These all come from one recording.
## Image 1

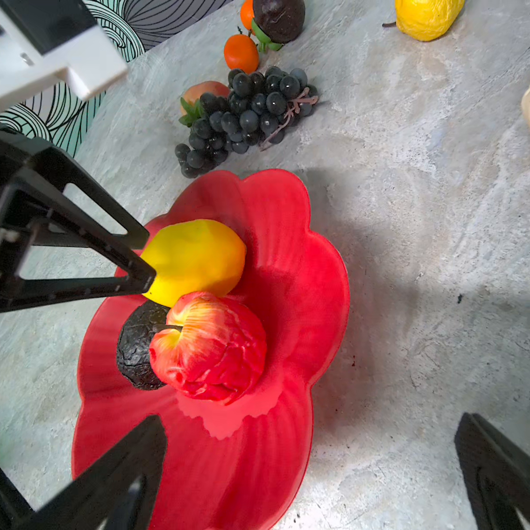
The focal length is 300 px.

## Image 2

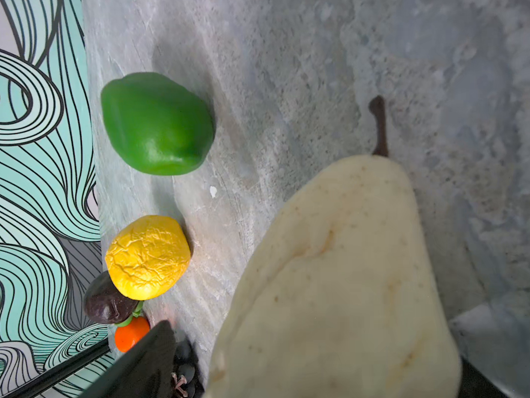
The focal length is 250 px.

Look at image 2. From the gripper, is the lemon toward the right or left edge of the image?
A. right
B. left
B. left
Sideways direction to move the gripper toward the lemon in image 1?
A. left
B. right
B. right
